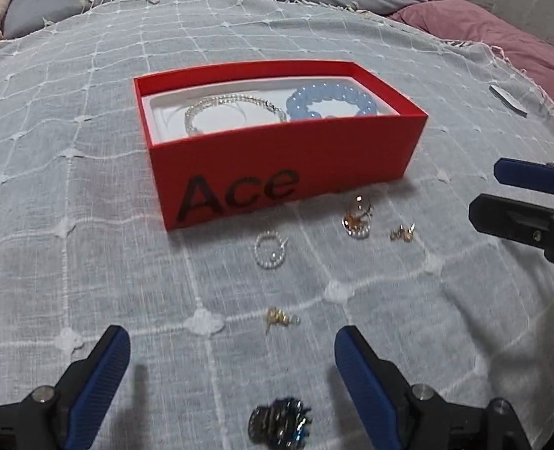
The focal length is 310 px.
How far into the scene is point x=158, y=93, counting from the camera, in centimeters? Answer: Maybe 18.6 centimeters.
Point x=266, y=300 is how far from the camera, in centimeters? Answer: About 15.0 centimeters from the camera.
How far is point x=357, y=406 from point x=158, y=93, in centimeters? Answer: Straight line: 20.8 centimeters.
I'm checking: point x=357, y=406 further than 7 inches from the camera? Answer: no
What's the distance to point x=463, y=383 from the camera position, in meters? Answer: Roughly 0.128 meters.
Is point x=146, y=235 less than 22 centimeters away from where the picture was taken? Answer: yes
